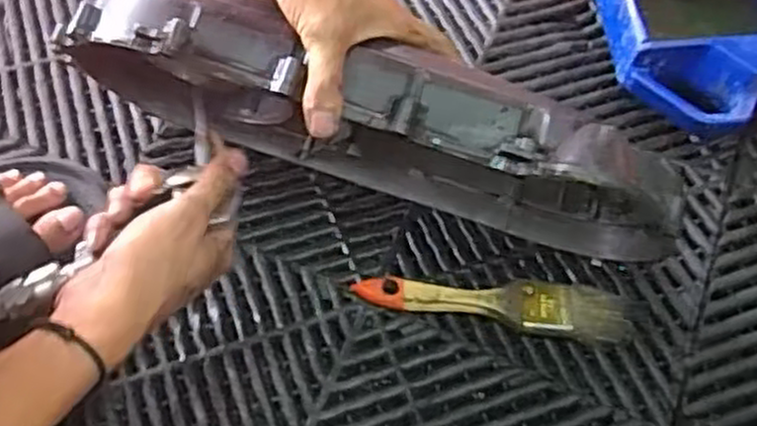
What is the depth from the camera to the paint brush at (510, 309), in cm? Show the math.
Edges: (355, 281), (634, 329)
True size parallel to the image plane ≈ 19.1 cm
Apparent size = √((634 − 355)² + (329 − 281)²) = 283 px
Focal length ≈ 790 px
Distance from the camera = focal length × true size ÷ apparent size = 790 × 19.1 ÷ 283 = 53.3 cm
